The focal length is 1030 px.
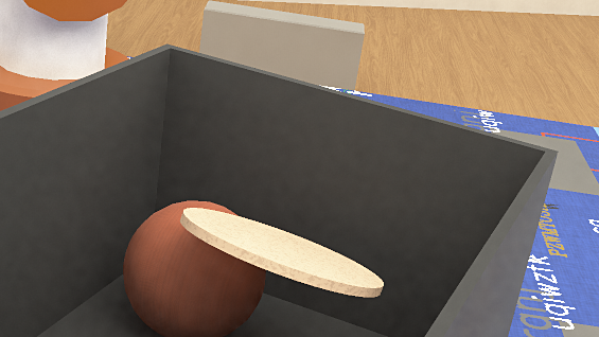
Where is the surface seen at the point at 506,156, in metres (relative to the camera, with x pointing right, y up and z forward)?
(0.093, 0.005, 0.466)

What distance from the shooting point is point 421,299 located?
505mm

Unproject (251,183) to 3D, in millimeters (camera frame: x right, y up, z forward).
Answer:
(-24, -8, 523)

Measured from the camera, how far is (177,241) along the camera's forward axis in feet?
1.50

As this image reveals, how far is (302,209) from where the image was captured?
0.52 meters

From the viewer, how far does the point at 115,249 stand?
522mm

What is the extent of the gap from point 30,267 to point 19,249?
15 millimetres

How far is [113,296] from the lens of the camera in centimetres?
51.7

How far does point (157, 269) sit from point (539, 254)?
28.1cm

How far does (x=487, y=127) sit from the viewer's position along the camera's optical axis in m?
0.85

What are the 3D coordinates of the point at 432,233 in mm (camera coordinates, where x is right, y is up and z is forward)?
(63, -31, 492)

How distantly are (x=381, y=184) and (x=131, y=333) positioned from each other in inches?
5.44

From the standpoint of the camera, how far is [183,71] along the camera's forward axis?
51.9 centimetres

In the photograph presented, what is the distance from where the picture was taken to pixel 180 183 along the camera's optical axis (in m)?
0.54

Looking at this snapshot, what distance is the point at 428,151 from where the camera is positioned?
48.0 cm
